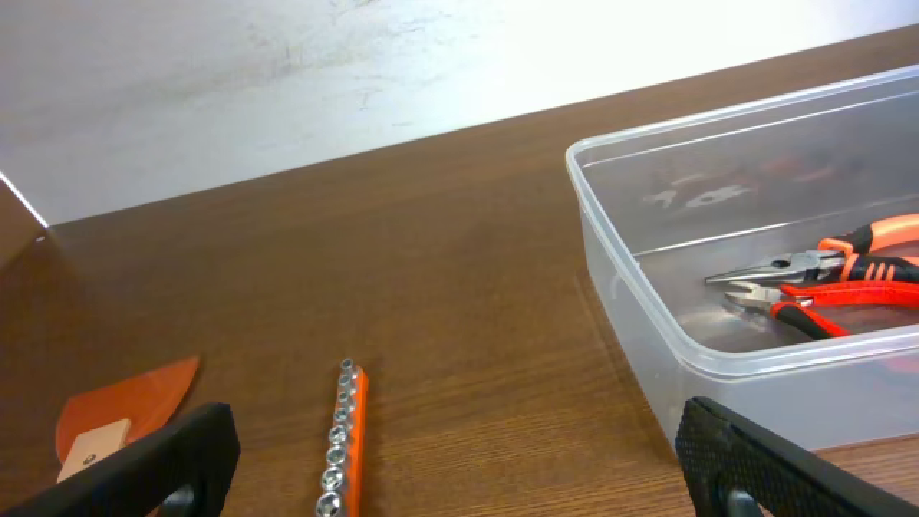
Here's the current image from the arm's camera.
Quick question: does the container at x=715, y=188 need to move left to line up with the motionless gripper? (yes/no) yes
Assuming the fingertips can cover 70 cm in a straight line, is the pliers at x=840, y=259 close enough for them to reach? (yes/no) yes
do the fingertips overshoot the container at x=715, y=188 when the gripper goes 10 cm forward? (yes/no) no
